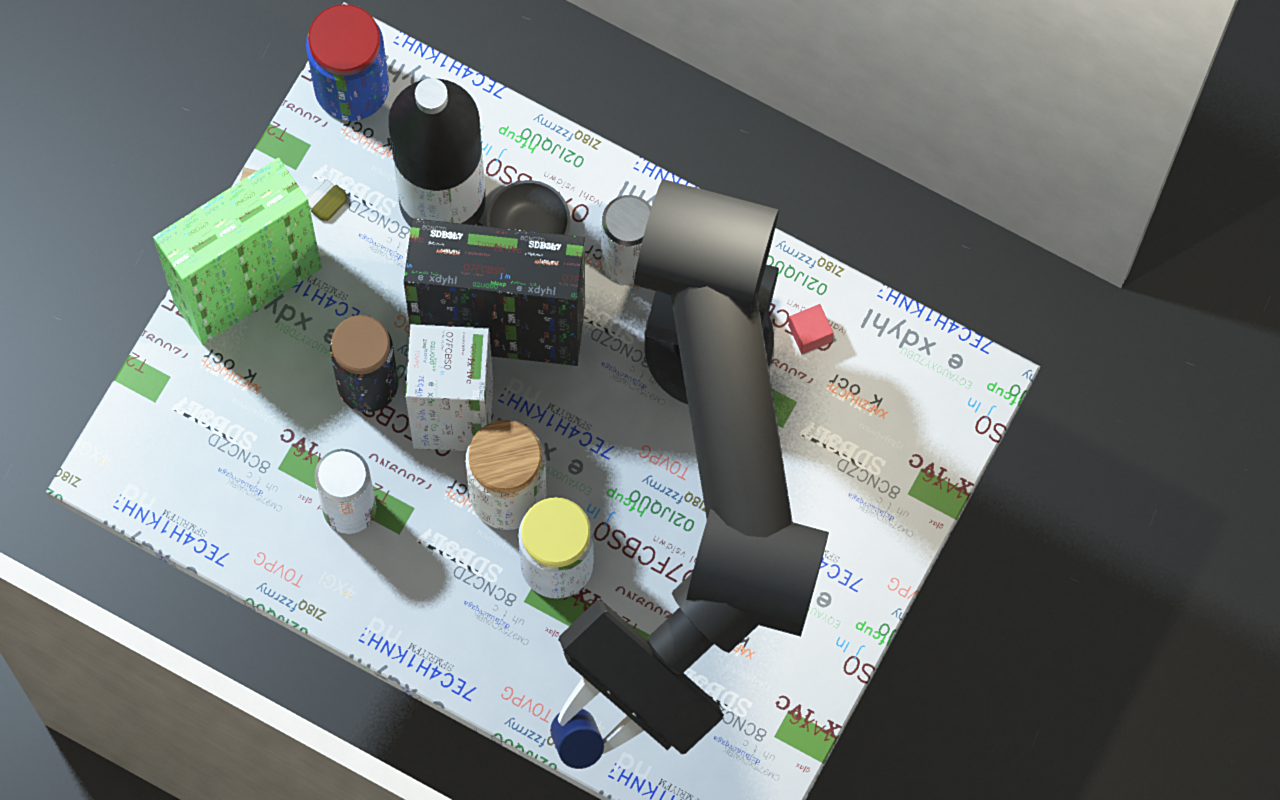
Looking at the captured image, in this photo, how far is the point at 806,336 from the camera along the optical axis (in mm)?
4242

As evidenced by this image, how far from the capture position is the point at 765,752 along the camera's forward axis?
416.0 cm

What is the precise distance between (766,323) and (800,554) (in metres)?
0.53

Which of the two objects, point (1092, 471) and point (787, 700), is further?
point (1092, 471)

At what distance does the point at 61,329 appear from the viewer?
4.91 m

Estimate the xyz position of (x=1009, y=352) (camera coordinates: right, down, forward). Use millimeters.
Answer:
(370, -48, 4274)

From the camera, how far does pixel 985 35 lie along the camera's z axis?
4453 millimetres

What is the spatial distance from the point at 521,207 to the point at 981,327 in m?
0.81

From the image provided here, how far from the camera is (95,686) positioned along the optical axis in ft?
14.05

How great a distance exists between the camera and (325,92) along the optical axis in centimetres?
426.7

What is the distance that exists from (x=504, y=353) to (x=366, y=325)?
0.18 m

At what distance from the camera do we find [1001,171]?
4.79m

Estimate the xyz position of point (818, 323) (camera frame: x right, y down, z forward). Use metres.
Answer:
(0.177, -0.076, 4.245)

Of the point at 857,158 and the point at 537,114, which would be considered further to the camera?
the point at 857,158

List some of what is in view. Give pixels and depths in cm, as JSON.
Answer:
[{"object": "can", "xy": [345, 491], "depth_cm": 408.9}, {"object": "bottle", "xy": [437, 153], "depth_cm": 406.6}]

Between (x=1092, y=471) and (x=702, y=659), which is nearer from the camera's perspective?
(x=702, y=659)

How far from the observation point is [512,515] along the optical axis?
416.0cm

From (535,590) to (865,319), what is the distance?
0.43m
